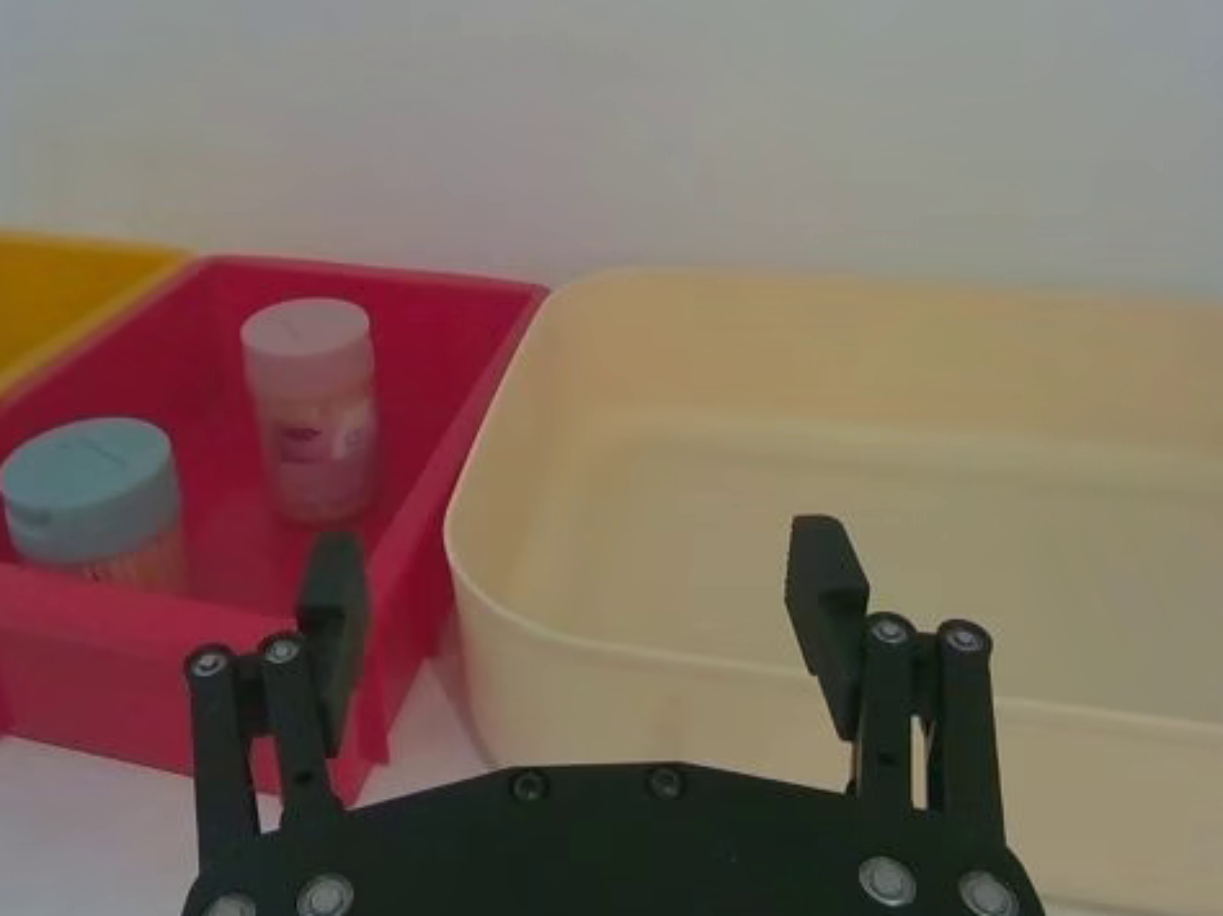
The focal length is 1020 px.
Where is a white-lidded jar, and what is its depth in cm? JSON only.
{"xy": [308, 349], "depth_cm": 38.2}
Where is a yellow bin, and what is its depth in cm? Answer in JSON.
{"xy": [27, 292], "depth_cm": 52.9}
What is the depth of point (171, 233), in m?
0.592
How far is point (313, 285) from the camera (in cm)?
48.7
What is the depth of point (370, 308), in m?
0.483
